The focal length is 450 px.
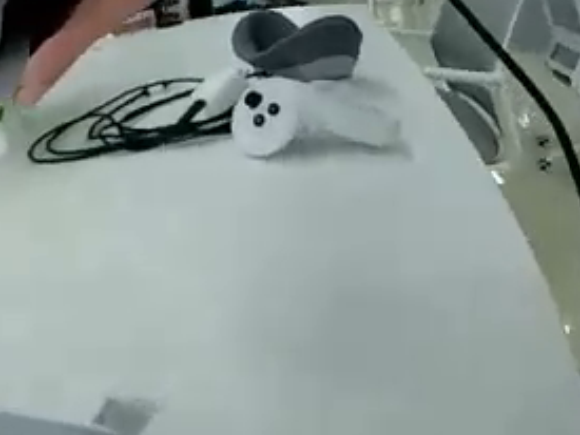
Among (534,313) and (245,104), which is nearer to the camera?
(534,313)

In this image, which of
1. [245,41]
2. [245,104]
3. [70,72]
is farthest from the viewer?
[70,72]

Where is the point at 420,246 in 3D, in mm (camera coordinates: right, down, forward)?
(73, 14, 243)

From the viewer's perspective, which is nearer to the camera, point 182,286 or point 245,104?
point 182,286

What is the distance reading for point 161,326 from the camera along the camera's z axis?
0.20 meters

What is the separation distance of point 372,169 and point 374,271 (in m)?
0.12

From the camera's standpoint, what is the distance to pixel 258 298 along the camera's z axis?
0.21m

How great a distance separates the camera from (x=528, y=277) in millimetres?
215

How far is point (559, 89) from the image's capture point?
9.605 feet

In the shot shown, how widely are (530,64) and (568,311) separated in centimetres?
307.3

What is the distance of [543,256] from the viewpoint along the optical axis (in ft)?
4.97

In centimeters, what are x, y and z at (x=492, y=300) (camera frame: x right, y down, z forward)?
(10.1, 3.7, 20.3)

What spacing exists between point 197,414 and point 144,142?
29.9 centimetres

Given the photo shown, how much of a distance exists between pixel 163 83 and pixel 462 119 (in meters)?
0.85

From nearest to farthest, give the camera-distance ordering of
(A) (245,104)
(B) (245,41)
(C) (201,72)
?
(A) (245,104) < (B) (245,41) < (C) (201,72)

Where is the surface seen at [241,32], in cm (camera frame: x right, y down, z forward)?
(-5.7, -24.1, 54.3)

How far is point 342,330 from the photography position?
193 millimetres

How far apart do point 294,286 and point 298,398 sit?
0.221ft

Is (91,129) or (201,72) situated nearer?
(91,129)

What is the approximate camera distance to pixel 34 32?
0.13 m

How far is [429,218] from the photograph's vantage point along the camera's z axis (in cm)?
26.6

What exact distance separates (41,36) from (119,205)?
7.65 inches

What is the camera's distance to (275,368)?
177 millimetres
